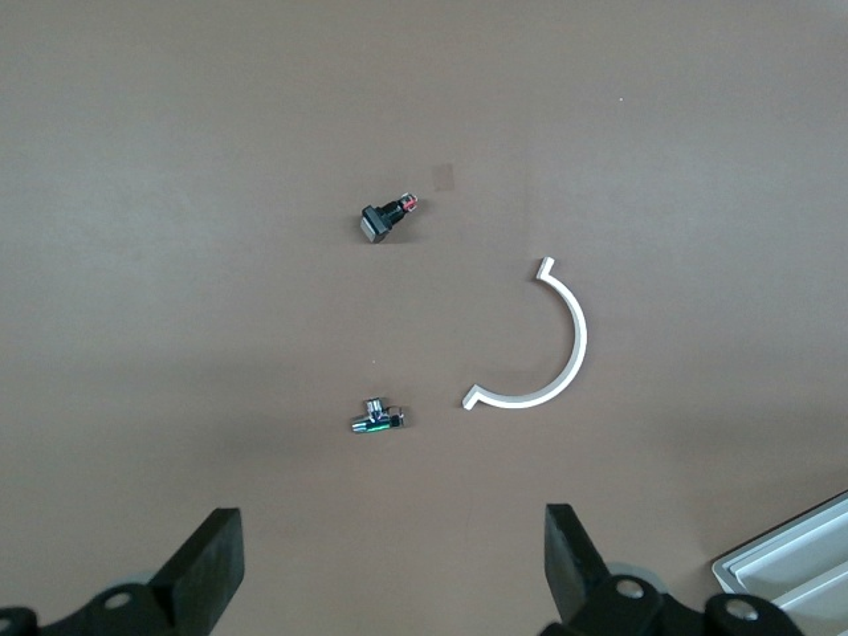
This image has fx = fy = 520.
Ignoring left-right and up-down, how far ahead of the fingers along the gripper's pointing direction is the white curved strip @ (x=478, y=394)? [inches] Approx. 16.4 inches
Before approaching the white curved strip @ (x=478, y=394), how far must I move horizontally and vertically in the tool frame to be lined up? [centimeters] Right: 6.7 centimeters, down: 5.5 centimeters
